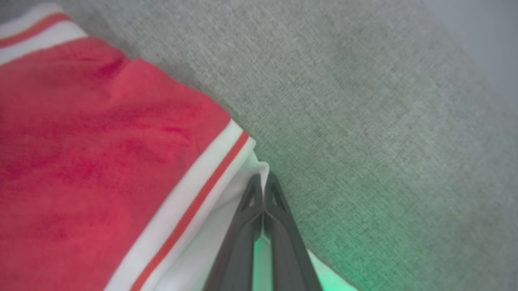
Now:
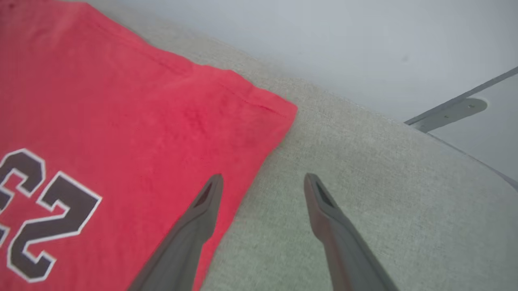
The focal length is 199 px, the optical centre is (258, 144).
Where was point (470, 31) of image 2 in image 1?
out of view
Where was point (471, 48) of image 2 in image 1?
out of view
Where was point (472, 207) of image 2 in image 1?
out of view
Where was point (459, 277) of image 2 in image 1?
out of view
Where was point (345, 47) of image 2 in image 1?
out of view
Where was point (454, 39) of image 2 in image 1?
out of view
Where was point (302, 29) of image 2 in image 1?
out of view
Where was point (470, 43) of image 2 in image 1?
out of view
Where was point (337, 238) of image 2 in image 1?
on the gripper
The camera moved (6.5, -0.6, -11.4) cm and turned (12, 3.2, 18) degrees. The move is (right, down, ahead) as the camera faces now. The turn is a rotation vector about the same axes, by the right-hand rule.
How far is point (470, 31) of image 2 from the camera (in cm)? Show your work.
Match in image 1: out of view, so can't triangulate
Estimated depth ≈ 20.9 cm
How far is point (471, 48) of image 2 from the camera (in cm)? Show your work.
Match in image 1: out of view, so can't triangulate
Estimated depth ≈ 22.6 cm
